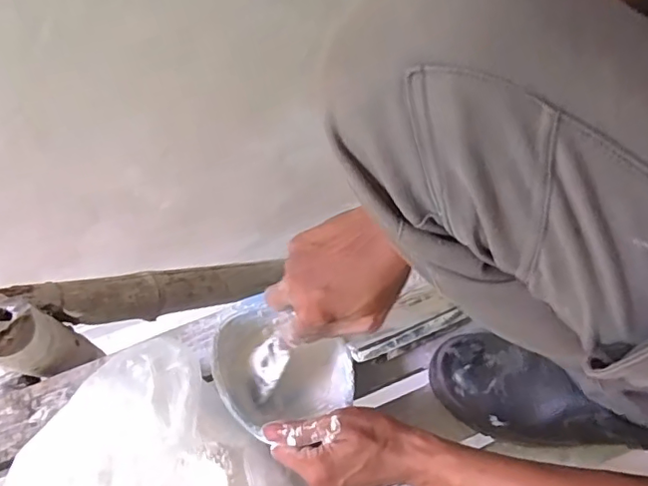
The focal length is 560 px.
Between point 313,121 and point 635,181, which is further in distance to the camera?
point 313,121

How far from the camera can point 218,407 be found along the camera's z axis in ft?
1.701

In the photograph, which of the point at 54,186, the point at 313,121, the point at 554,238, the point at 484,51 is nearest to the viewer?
the point at 484,51

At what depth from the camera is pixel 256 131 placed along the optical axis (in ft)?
3.349

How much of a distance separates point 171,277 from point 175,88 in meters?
0.322

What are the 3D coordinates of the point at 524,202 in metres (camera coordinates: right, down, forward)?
(0.084, -0.016, 0.246)

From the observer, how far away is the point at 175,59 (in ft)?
2.694

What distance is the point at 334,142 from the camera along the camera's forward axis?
27.0 centimetres

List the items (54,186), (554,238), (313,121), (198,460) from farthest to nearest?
(313,121) → (54,186) → (198,460) → (554,238)

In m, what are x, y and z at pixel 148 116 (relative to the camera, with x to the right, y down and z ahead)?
(-0.282, -0.197, 0.883)

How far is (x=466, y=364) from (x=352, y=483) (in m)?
0.155

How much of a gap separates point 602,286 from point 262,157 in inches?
35.45

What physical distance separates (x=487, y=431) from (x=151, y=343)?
32.8 cm

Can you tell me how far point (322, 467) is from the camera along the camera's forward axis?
1.435ft

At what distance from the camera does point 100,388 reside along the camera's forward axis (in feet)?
1.489

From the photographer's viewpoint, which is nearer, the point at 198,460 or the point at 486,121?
the point at 486,121

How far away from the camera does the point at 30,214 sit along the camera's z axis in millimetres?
930

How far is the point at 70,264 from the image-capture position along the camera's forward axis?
1.098 meters

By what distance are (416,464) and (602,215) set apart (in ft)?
0.911

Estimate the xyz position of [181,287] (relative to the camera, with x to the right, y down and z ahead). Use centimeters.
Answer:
(-18.9, 6.1, 71.8)

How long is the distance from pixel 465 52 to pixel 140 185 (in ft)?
2.855

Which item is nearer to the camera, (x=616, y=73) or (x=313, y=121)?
(x=616, y=73)

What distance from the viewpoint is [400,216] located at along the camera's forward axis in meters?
0.273
